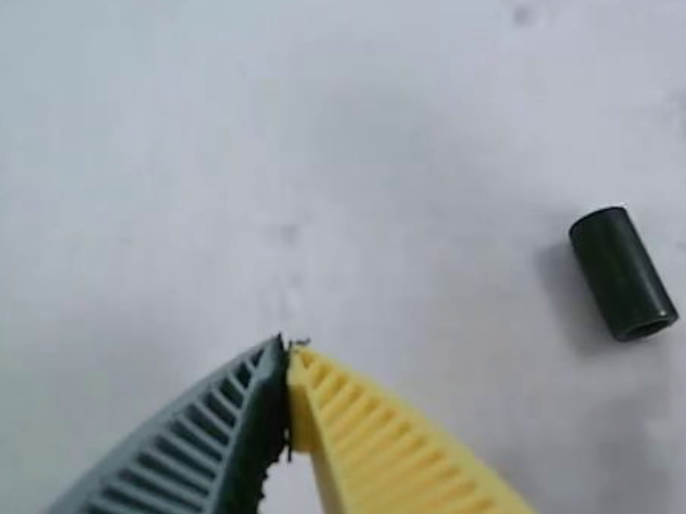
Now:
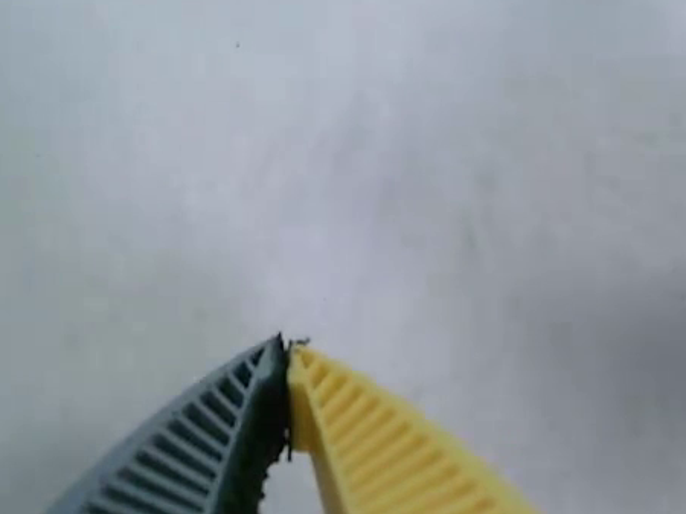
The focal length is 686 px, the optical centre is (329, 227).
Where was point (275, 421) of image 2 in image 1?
on the gripper
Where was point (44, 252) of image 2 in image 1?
out of view
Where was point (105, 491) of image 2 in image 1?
on the gripper
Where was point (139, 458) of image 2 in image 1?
on the gripper
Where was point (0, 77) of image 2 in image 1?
out of view
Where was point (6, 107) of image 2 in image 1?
out of view
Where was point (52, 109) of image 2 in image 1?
out of view
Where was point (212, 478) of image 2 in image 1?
on the gripper
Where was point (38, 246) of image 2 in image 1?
out of view
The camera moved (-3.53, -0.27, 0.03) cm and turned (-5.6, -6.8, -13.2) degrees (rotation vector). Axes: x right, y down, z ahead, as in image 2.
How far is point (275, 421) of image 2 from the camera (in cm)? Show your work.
Same point in image 1: it moves with the camera, so can't triangulate
Estimated depth ≈ 11.5 cm
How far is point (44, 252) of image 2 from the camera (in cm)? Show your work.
Same point in image 1: out of view, so can't triangulate
Estimated depth ≈ 18.6 cm
